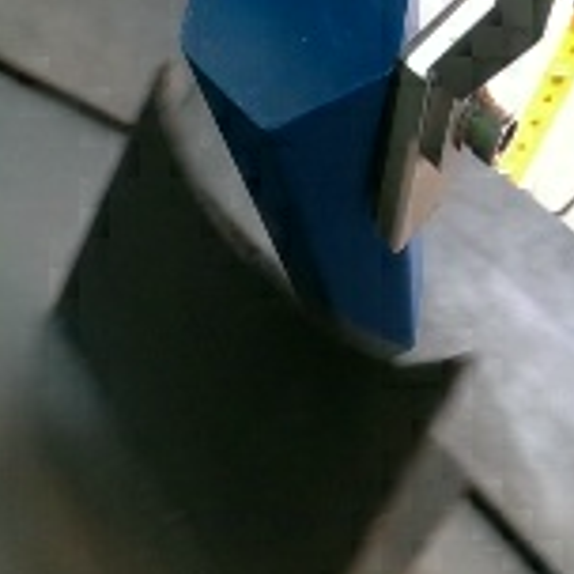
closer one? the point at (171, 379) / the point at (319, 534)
point at (319, 534)

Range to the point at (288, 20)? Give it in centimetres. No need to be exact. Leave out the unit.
12

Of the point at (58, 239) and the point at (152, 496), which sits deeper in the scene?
point at (58, 239)

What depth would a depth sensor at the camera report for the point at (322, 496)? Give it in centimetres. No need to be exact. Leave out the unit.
15

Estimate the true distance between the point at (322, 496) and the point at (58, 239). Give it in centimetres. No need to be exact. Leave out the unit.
15

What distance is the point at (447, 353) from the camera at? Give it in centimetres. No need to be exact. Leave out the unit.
39

